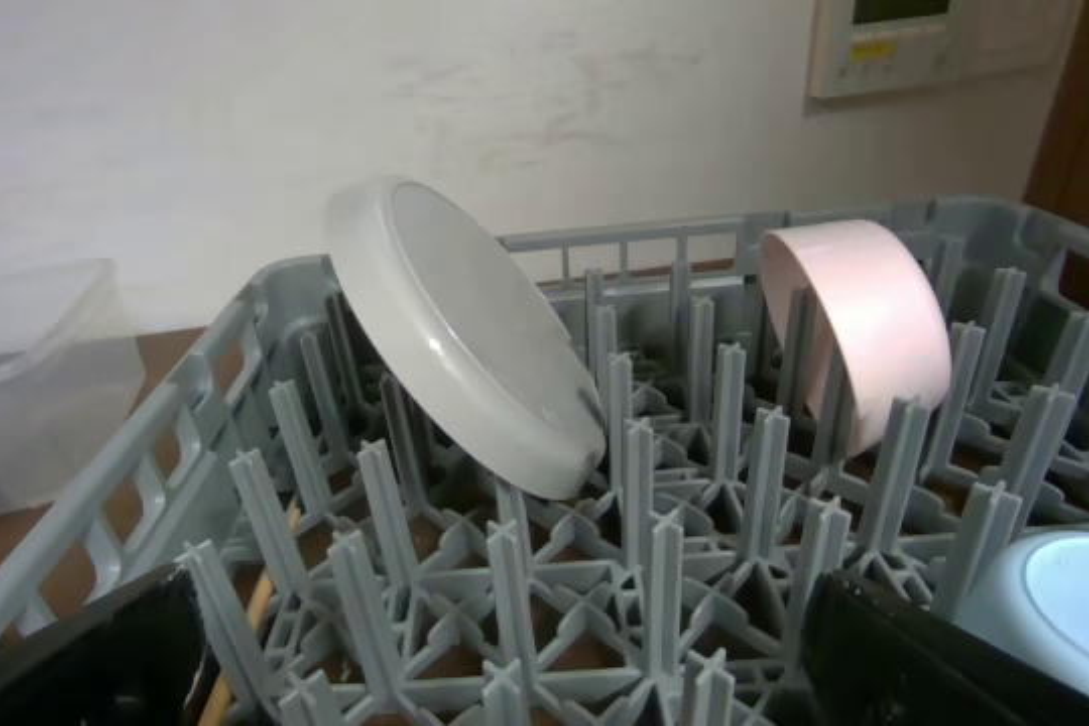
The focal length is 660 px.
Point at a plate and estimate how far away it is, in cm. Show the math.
Pixel: (468, 331)
Endpoints: (347, 189), (586, 476)
Size in the image = sqrt((586 - 347)**2 + (476 - 189)**2) = 373 px
True size ~ 16.3 cm
Distance from the camera = focal length * true size / size in the image = 660 * 16.3 / 373 = 28.8 cm
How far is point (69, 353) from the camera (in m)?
0.398
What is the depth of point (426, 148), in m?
0.566
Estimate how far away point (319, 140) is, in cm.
55.7
